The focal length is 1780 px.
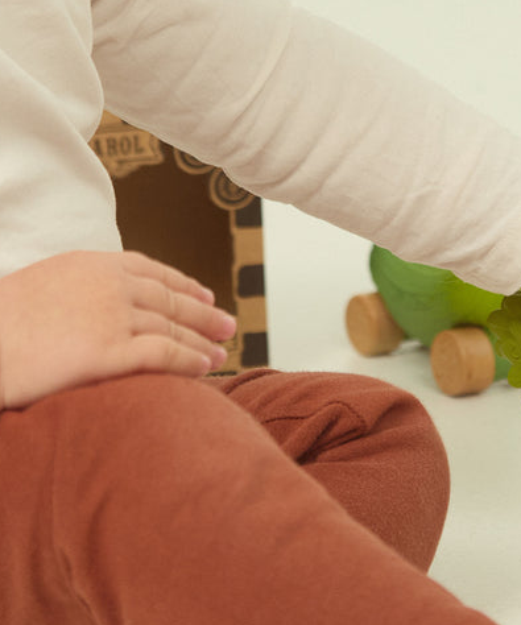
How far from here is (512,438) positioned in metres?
1.28

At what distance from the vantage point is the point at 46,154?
0.94 meters

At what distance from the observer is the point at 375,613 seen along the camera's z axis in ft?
2.29

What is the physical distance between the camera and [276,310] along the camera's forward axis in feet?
5.14

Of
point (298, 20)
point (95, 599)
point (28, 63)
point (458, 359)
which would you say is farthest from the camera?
point (458, 359)

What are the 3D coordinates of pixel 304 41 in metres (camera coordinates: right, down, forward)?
(0.03, -0.17, 1.10)

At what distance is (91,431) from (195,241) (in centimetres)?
63

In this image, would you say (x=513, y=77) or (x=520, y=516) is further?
(x=513, y=77)

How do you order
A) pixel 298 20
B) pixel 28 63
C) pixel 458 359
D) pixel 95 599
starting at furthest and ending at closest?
1. pixel 458 359
2. pixel 298 20
3. pixel 28 63
4. pixel 95 599

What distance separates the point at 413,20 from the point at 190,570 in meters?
1.52

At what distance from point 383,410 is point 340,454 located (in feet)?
0.14

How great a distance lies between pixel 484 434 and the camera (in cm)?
129

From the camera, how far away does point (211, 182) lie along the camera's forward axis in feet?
4.51

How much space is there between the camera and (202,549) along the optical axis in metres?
0.72

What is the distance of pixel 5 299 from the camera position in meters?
0.81

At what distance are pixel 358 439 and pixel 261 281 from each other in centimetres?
41

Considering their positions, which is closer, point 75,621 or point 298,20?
point 75,621

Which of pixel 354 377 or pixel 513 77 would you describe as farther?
pixel 513 77

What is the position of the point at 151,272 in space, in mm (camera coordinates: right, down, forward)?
(-51, -19, 835)

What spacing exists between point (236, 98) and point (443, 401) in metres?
0.36

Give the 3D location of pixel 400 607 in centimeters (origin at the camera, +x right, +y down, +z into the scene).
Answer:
(5, 12, 70)

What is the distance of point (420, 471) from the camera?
986 millimetres

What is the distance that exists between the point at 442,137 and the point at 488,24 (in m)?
1.09
